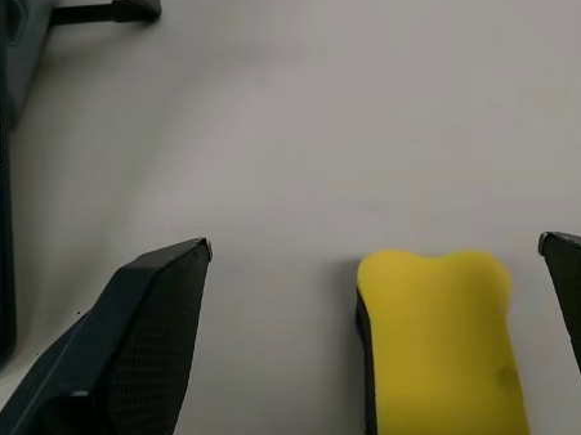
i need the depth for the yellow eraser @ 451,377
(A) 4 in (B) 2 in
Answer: (A)
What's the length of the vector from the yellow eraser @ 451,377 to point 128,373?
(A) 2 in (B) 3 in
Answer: (B)
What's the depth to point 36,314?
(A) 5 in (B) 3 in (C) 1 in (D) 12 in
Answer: (A)
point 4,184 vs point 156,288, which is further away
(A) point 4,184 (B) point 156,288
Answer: (A)
